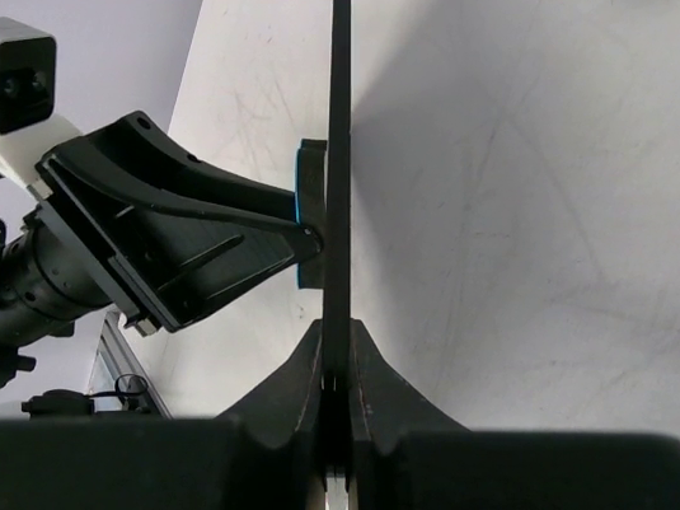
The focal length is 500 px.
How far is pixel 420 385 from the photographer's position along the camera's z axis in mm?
310

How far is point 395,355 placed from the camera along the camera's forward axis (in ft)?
1.081

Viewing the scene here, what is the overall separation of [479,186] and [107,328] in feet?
2.374

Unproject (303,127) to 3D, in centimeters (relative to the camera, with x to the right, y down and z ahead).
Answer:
(-3.4, -11.8, 46.8)

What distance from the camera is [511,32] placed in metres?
0.305

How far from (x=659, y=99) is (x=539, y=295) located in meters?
0.108

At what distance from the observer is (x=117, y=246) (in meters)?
0.224

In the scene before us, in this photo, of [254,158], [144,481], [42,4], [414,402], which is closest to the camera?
[144,481]

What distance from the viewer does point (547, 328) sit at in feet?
0.834

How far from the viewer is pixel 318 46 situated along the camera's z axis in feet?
1.553

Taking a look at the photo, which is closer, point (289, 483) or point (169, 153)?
point (289, 483)

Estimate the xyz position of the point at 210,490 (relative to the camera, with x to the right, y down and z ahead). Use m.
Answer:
(-0.008, 0.015, 0.031)

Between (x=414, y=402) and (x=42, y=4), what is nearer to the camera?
(x=414, y=402)

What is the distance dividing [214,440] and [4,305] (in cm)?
29.2

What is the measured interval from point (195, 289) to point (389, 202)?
16.7 cm

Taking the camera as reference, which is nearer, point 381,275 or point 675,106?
point 675,106

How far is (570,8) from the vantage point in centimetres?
27.8

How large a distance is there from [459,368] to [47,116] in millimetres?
256

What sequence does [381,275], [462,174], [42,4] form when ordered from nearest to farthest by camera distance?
1. [462,174]
2. [381,275]
3. [42,4]

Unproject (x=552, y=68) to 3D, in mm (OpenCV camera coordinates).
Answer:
(119, -104, 280)

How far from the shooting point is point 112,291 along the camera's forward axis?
0.238m

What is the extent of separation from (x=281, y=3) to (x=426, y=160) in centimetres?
31.9

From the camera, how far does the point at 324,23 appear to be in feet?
1.539
